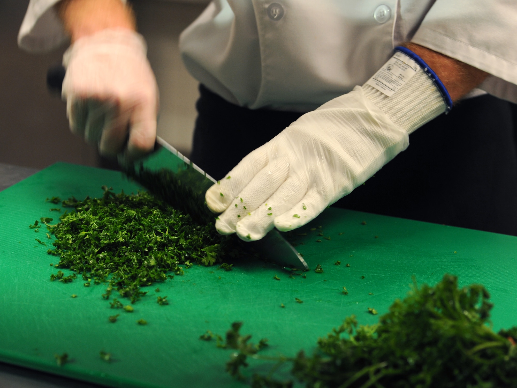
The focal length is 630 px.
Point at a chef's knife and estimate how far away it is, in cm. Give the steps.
Pixel: (189, 189)
Edges: (46, 81), (307, 268)
Size in the image = sqrt((307 - 46)^2 + (268 - 81)^2) = 321 px
Actual size ≈ 28.9 cm
Distance = focal length * actual size / size in the image = 630 * 28.9 / 321 = 56.7 cm
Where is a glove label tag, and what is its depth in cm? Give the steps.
Pixel: (394, 74)
Edges: (375, 88), (412, 59)
Size in the image = sqrt((412 - 375)^2 + (88 - 59)^2) = 47 px
Actual size ≈ 4.2 cm
Distance = focal length * actual size / size in the image = 630 * 4.2 / 47 = 56.3 cm
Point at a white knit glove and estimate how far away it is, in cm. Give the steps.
Pixel: (321, 155)
Edges: (216, 226), (435, 85)
Size in the image = sqrt((435 - 216)^2 + (226 - 85)^2) = 260 px
Actual size ≈ 23.3 cm
Distance = focal length * actual size / size in the image = 630 * 23.3 / 260 = 56.5 cm
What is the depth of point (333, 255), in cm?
58.1
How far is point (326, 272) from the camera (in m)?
0.548
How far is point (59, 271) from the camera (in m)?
0.513
